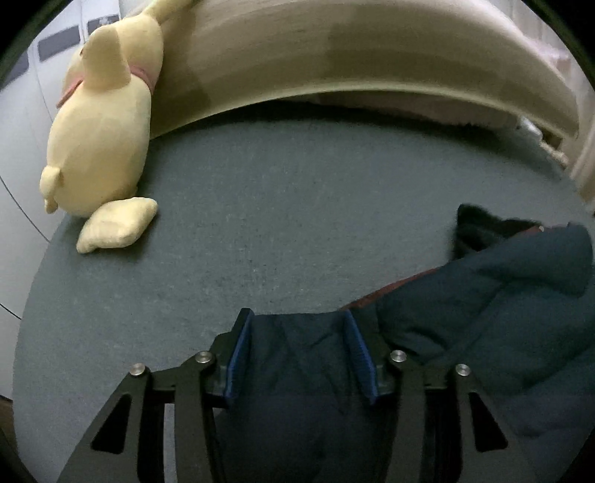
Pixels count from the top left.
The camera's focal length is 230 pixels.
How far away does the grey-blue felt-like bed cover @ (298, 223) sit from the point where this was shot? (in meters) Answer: 0.184 m
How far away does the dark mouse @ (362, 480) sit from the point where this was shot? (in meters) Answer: not in frame
